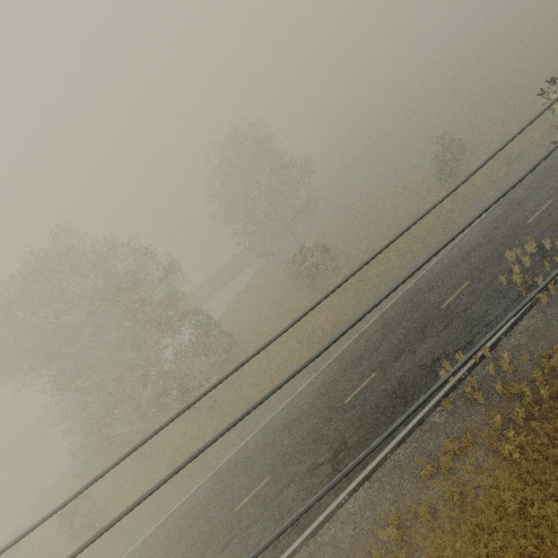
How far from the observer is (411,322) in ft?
65.4

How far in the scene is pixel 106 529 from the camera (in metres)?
4.27

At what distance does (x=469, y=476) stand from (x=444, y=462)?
89 cm

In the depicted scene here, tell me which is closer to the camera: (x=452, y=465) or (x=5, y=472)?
(x=452, y=465)

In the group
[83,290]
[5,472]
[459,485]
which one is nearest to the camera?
[459,485]

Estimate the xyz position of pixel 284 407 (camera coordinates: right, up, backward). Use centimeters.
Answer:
(36, -758, -2139)

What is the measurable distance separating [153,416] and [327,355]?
1427 centimetres

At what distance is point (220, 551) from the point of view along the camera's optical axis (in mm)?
16449

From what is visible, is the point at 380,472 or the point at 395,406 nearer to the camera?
the point at 380,472

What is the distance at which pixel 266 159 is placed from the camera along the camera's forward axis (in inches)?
1322

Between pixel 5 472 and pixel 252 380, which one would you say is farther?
pixel 5 472

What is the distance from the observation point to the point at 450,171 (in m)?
30.3

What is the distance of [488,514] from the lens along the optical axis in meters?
11.5

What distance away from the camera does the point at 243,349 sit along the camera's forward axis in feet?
99.1

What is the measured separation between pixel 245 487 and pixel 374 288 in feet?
48.3

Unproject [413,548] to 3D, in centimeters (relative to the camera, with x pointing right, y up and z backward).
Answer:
(464, -920, -1204)

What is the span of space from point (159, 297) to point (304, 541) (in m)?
16.5

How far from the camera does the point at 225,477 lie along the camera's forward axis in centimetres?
1993

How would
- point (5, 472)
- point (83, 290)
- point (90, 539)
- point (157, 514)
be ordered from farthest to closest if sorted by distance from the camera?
point (5, 472)
point (83, 290)
point (157, 514)
point (90, 539)
